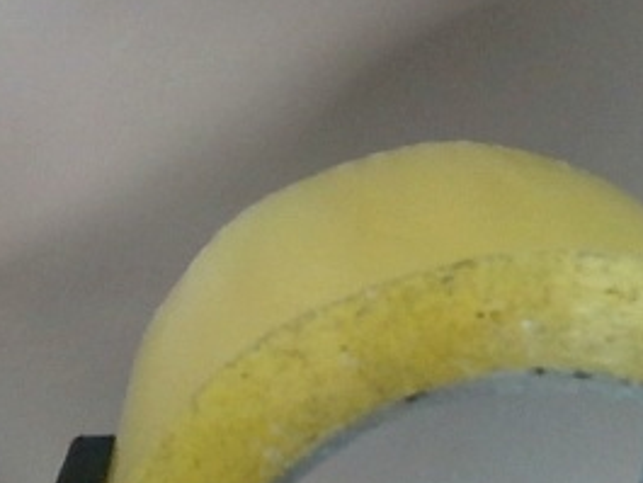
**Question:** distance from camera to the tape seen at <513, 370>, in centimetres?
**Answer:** It's about 11.4 cm away.

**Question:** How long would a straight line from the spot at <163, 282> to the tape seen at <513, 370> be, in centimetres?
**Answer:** The distance is about 20.1 cm.

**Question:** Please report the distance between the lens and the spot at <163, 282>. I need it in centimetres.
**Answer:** Looks like 30.2 cm.

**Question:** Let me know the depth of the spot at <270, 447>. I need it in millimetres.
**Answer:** 116 mm, roughly.

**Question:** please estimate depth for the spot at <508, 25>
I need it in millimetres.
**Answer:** I'd say 272 mm.

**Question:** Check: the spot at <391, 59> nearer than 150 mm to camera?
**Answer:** Nope

